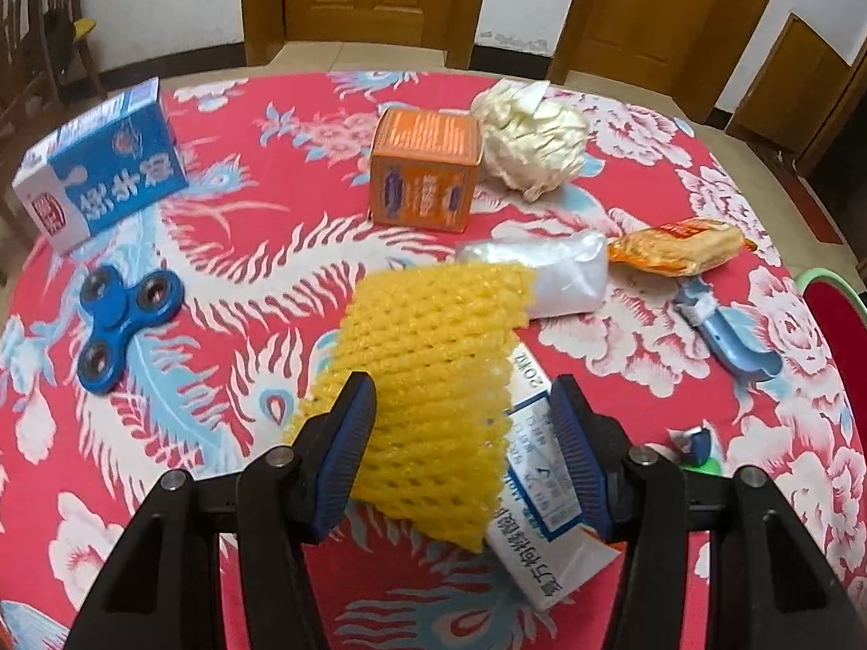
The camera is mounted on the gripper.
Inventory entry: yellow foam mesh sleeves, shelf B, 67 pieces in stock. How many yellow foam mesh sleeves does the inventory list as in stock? 67 pieces
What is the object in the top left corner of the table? It is a blue and white carton with Chinese writing on it.
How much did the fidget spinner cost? Can't tell from the photo.
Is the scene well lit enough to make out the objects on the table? Yes, it's well lit.
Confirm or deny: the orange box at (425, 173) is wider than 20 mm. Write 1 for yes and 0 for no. 1
